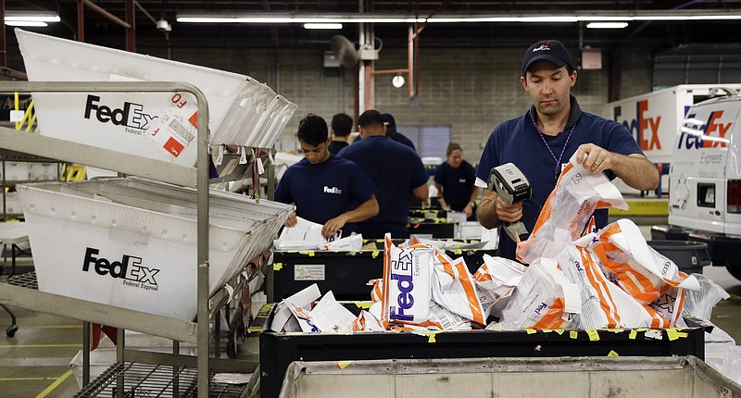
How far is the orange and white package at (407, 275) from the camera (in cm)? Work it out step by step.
Edge pixels: (388, 234), (386, 326)
Actual size: about 23.0 cm
Size in pixels = sqrt((388 - 386)^2 + (326 - 234)^2) = 92 px
Focal length: about 730 px
Depth = focal length * actual size / size in pixels = 730 * 23.0 / 92 = 182.5 cm
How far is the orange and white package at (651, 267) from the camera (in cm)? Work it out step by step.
Edge pixels: (617, 220), (695, 289)
Actual size: about 26.3 cm
Size in pixels = sqrt((695 - 617)^2 + (289 - 220)^2) = 104 px
Depth = focal length * actual size / size in pixels = 730 * 26.3 / 104 = 184.6 cm
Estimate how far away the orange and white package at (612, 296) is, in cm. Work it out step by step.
Edge pixels: (582, 237), (646, 327)
Actual size: about 27.5 cm
Size in pixels = sqrt((646 - 582)^2 + (327 - 237)^2) = 110 px
Depth = focal length * actual size / size in pixels = 730 * 27.5 / 110 = 182.5 cm
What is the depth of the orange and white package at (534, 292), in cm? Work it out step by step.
Edge pixels: (487, 327), (575, 326)
Actual size: about 21.3 cm
Size in pixels = sqrt((575 - 487)^2 + (327 - 326)^2) = 88 px
Depth = focal length * actual size / size in pixels = 730 * 21.3 / 88 = 176.7 cm
